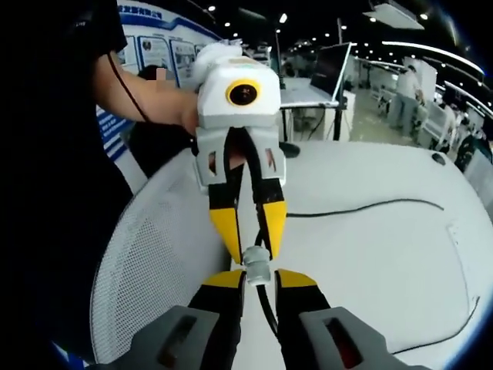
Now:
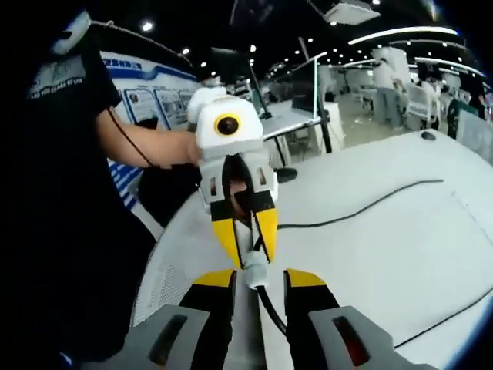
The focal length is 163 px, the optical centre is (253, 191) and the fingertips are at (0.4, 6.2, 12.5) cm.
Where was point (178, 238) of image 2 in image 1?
[158, 197]
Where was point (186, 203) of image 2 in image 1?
[174, 159]
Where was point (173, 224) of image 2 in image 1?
[157, 178]
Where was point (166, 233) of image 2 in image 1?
[147, 186]
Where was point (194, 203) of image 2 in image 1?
[182, 160]
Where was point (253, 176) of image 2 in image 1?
[261, 158]
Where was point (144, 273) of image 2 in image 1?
[115, 229]
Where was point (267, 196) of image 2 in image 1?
[276, 185]
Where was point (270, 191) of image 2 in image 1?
[280, 179]
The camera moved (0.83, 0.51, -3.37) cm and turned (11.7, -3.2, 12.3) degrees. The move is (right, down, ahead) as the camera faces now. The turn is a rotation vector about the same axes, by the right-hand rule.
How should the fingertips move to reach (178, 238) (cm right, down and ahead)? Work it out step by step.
Same point in image 1: (158, 197)
Lens distortion: too large to triangulate
Estimated depth ≈ 26.3 cm
Right of the camera ≈ -13.6 cm
Down from the camera ≈ 8.4 cm
Offset = (right, down, depth) - fingertips = (-13.6, 8.4, 26.3) - (0.4, 6.2, 12.5) = (-14.0, 2.2, 13.8) cm
Between the fingers? no
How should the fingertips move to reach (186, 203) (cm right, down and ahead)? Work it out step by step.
Same point in image 1: (174, 159)
Lens distortion: small
Without the rotation = (174, 159) rotated by (-11.7, 3.2, -12.3) degrees = (184, 209)
Disparity in y = 209 - 203 = 6 px, too small to triangulate
Estimated depth ≈ 30.6 cm
Right of the camera ≈ -13.5 cm
Down from the camera ≈ 2.4 cm
Offset = (right, down, depth) - fingertips = (-13.5, 2.4, 30.6) - (0.4, 6.2, 12.5) = (-13.9, -3.8, 18.1) cm
Between the fingers? no
